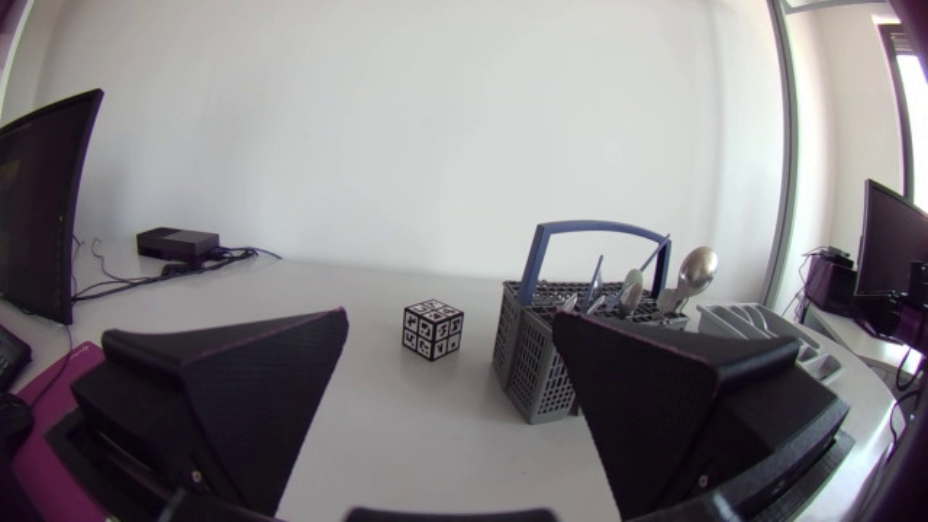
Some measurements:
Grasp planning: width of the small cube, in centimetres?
7.9
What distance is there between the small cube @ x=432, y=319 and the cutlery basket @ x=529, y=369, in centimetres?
15.2
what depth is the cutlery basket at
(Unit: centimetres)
31.6
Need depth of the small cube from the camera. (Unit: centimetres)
42.1
